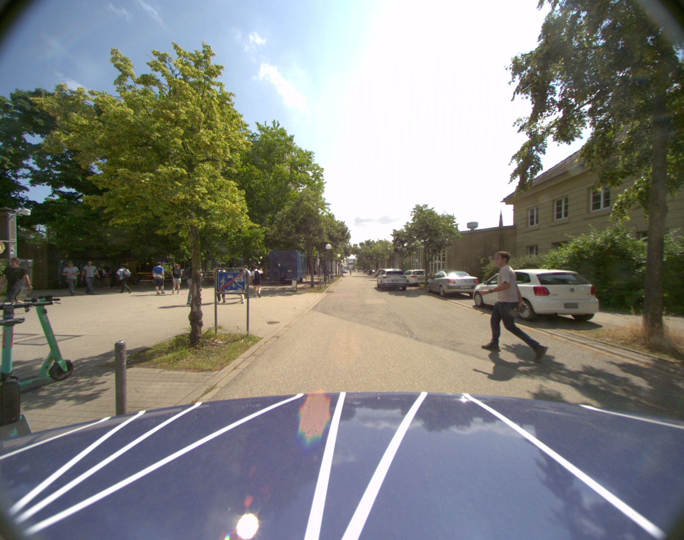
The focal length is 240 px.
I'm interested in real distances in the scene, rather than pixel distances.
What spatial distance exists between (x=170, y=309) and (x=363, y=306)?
7.94 metres

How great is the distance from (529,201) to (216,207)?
24.0m

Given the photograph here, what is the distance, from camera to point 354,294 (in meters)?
16.4

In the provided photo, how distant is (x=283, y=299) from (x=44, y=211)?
21.4 m

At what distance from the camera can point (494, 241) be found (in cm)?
2147

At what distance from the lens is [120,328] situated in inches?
263

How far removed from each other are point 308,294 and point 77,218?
58.0 ft

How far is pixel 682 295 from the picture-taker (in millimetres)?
7376

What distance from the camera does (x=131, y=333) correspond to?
6177 mm

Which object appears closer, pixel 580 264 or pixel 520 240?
pixel 580 264

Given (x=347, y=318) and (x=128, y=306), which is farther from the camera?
(x=128, y=306)

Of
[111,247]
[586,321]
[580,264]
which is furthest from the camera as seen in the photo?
[111,247]

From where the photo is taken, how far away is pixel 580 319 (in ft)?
19.7

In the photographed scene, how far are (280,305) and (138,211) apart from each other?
24.5ft

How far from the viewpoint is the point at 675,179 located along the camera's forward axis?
4965mm

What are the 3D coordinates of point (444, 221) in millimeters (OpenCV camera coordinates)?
(7009, -3555, 16624)

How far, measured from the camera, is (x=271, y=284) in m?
22.9

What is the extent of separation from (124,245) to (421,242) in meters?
22.1

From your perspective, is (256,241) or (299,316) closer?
(299,316)

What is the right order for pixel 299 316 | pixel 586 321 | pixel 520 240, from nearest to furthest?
1. pixel 586 321
2. pixel 299 316
3. pixel 520 240

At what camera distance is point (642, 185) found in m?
5.39

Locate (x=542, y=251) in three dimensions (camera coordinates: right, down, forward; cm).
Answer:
(1529, -165, 1840)

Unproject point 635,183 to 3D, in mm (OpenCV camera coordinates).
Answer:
(6385, -1959, 5253)
